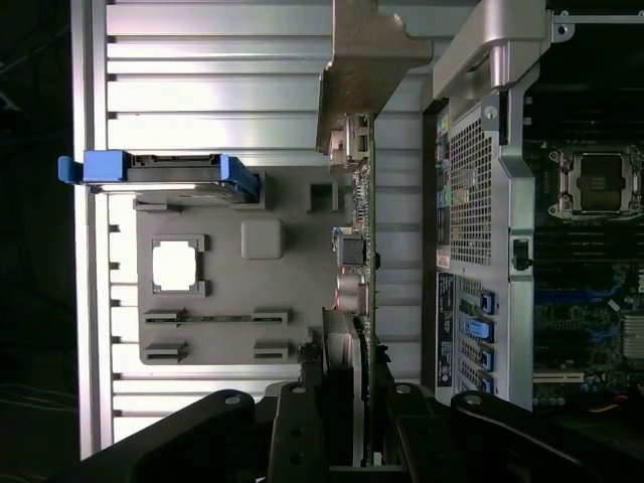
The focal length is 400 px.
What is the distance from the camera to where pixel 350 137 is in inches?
5.23

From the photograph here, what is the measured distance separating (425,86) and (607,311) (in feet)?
0.976

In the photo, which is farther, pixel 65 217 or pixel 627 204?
pixel 65 217

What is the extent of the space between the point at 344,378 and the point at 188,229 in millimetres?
328

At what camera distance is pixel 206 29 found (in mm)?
413

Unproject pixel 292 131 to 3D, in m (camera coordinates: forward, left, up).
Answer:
(0.415, 0.030, 0.121)

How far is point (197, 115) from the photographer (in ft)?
1.367

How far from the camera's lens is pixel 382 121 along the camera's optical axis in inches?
16.29

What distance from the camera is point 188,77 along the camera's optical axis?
1.363 feet

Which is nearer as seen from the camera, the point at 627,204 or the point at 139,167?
the point at 139,167

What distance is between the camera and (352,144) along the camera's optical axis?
13.2cm

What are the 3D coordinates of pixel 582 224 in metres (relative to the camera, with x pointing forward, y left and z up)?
(0.400, -0.266, 0.022)

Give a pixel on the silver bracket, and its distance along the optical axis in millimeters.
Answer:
[367,59], 100 millimeters

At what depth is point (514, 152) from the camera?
0.266 m

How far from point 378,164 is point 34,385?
1.416 metres

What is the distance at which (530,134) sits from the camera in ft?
1.297

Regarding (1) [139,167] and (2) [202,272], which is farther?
(2) [202,272]

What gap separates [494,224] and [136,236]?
0.348m
